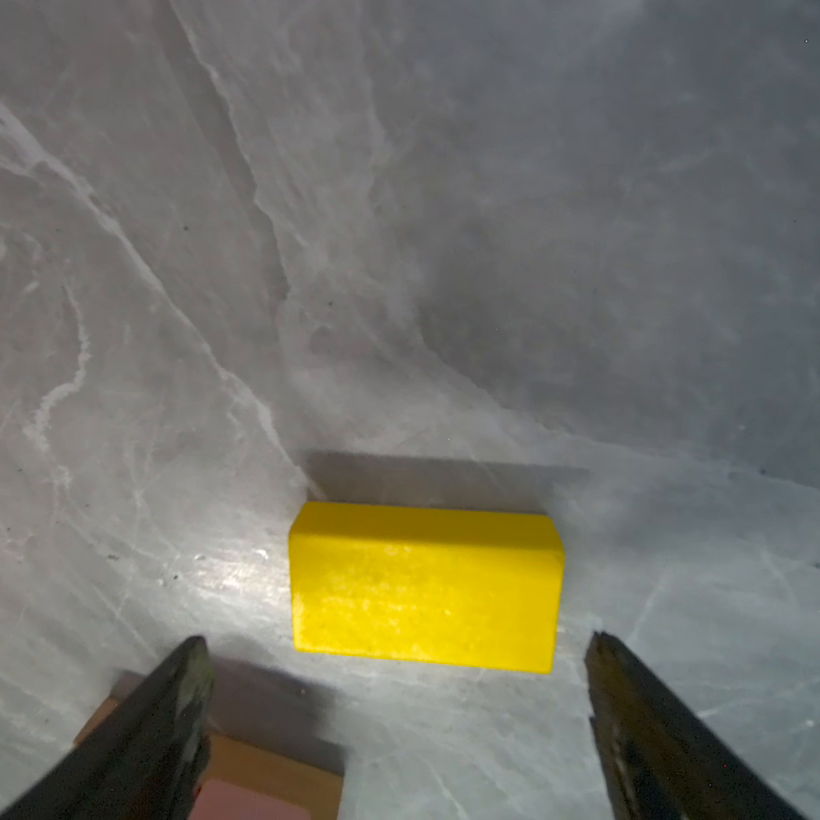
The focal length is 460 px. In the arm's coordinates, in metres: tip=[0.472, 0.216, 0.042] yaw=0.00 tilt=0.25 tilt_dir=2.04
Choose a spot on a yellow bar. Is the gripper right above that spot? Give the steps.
Yellow bar: pixel (426, 586)
Where the gripper would land: (400, 621)
Error right in the image: about 0.006 m
Error up in the image: about 0.008 m
Image right, in the arm's axes = (cos(yaw), sin(yaw)) = (cos(0.00), sin(0.00)) = (1.000, 0.000)
Image up, in the arm's axes = (-sin(yaw), cos(yaw)) = (0.000, 1.000)
Move = error right * image right + error up * image up = 0.006 * (1.000, 0.000) + 0.008 * (0.000, 1.000) = (0.006, 0.008) m
Target = tip + move = (0.472, 0.216) + (0.006, 0.008) = (0.478, 0.224) m
Distance to move = sqrt(0.006^2 + 0.008^2) = 0.010 m
Lined up (within 0.02 m)? 0.010 < 0.02, so yes
